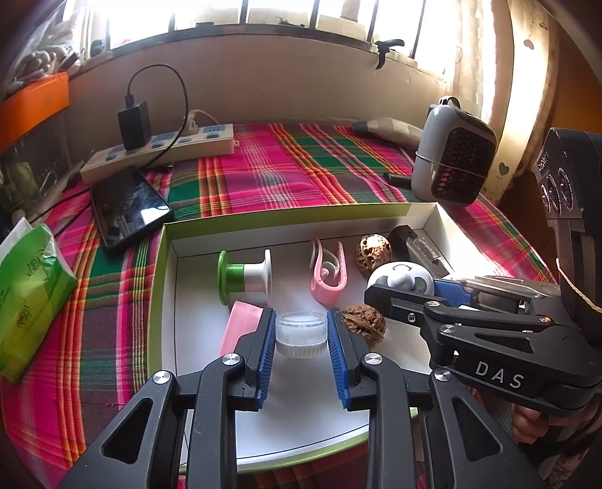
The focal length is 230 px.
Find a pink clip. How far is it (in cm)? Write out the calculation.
Position in the image: (329, 277)
Endpoints: (312, 272), (346, 272)
Apparent size = 346 - 312 = 34 px
True size ≈ 2.3 cm
Distance = focal length · true size / apparent size = 230 · 2.3 / 34 = 15.6 cm
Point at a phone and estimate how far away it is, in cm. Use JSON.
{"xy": [128, 206], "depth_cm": 18.7}
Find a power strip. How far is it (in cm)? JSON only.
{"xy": [212, 140], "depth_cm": 27.1}
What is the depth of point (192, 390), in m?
0.064
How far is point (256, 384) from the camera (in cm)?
7.0
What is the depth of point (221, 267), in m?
0.124
